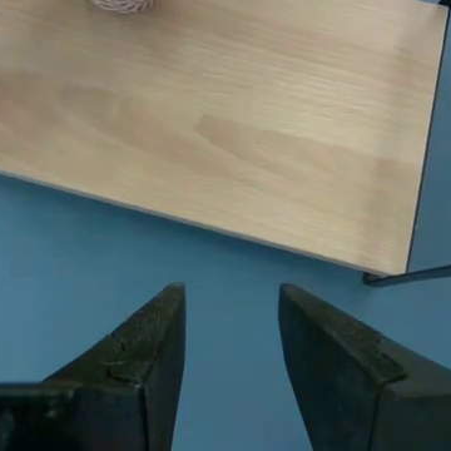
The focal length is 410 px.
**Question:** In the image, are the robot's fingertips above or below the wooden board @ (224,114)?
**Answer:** below

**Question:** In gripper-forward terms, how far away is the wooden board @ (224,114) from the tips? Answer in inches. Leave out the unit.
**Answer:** 7.1

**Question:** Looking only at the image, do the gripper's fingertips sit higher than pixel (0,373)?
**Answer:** yes

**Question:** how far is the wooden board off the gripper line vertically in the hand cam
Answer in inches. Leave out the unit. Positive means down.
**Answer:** -1.4

